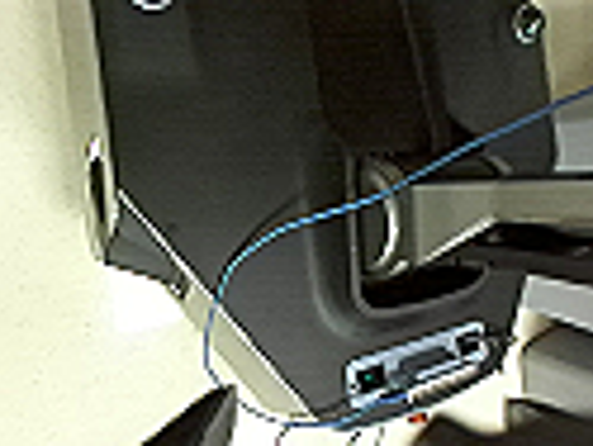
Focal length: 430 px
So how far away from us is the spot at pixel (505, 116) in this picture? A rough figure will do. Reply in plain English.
The range from the camera to the spot at pixel (505, 116) is 62 centimeters.

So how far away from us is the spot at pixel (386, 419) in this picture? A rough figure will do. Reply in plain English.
The range from the camera to the spot at pixel (386, 419) is 50 centimeters.

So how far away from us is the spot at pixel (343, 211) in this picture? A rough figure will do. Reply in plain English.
The range from the camera to the spot at pixel (343, 211) is 44 centimeters.

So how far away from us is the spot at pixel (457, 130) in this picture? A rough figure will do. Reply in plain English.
The range from the camera to the spot at pixel (457, 130) is 57 centimeters.

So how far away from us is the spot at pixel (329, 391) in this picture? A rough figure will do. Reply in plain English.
The range from the camera to the spot at pixel (329, 391) is 47 centimeters.

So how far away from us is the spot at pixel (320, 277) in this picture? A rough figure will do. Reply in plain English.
The range from the camera to the spot at pixel (320, 277) is 46 centimeters.

